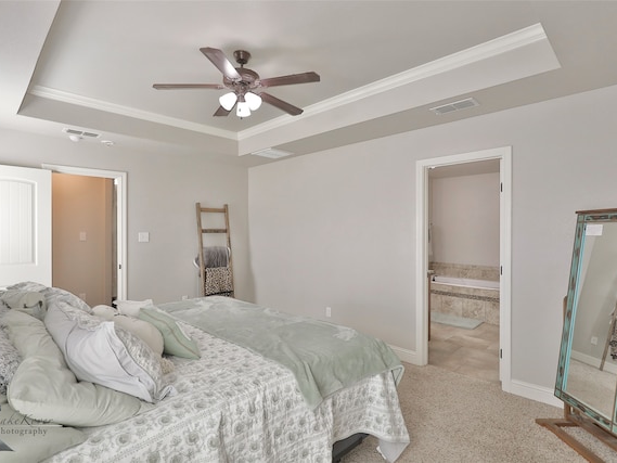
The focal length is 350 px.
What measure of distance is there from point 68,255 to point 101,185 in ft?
3.80

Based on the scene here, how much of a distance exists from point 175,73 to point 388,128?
6.68ft

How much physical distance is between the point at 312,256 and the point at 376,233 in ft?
3.39

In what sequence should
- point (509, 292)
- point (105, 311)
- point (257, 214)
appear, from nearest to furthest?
point (105, 311) < point (509, 292) < point (257, 214)

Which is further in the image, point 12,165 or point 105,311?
point 12,165

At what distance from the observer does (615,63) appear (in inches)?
87.1

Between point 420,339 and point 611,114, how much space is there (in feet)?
7.95

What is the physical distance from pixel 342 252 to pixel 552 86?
2540 mm

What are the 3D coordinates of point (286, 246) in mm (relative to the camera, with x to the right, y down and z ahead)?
(-315, 218, 4941)

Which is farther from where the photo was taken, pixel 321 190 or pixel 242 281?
pixel 242 281

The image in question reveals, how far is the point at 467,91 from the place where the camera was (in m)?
2.63

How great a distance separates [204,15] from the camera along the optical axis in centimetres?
207

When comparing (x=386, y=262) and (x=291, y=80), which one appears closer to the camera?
(x=291, y=80)

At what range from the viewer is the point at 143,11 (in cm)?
201

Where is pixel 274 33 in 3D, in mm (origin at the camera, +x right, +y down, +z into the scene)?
(-224, -1308, 2283)

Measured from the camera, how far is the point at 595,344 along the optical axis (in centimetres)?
234

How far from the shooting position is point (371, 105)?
10.6ft

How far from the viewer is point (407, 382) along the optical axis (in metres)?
3.17

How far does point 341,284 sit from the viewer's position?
4314mm

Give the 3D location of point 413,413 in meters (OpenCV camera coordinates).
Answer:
(0.78, 1.36, 2.62)

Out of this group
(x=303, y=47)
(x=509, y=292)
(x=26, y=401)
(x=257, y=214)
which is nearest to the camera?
(x=26, y=401)

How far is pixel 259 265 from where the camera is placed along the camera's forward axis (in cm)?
532

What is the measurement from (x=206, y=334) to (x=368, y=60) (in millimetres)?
2324
